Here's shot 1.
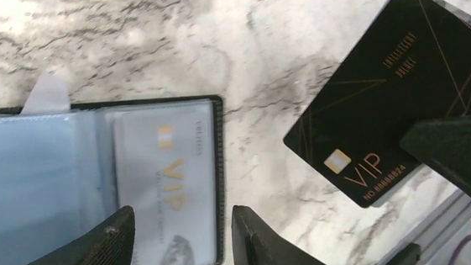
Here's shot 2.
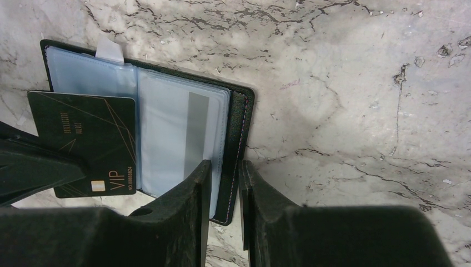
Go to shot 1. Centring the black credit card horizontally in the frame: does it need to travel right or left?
left
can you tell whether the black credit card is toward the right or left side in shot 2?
left
